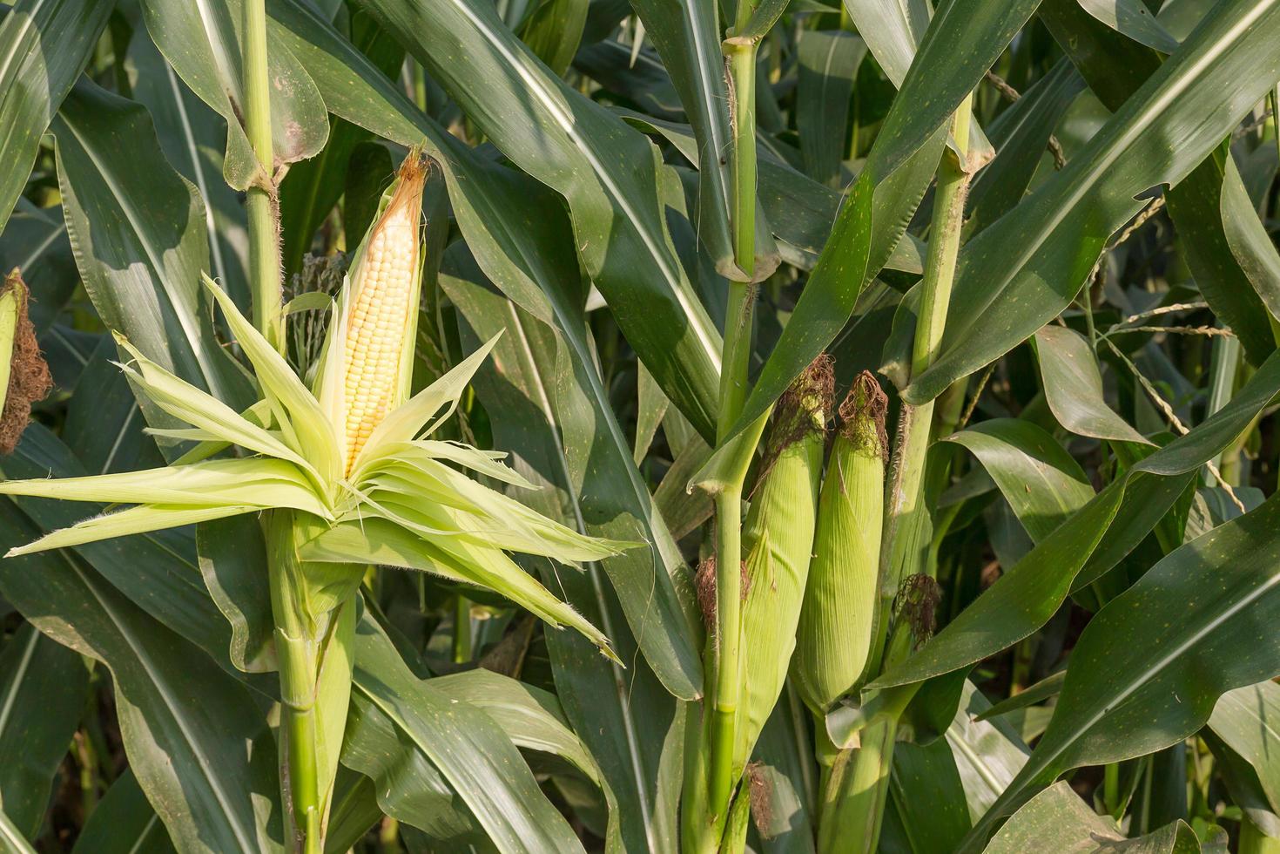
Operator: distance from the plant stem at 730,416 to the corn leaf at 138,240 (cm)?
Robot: 36.3
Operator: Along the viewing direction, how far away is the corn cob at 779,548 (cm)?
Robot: 93.8
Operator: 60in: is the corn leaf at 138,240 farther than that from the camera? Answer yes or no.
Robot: no
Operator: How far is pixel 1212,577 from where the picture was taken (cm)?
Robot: 94.0
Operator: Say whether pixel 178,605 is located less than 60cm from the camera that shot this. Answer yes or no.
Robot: no
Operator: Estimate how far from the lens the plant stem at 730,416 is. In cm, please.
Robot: 90.8
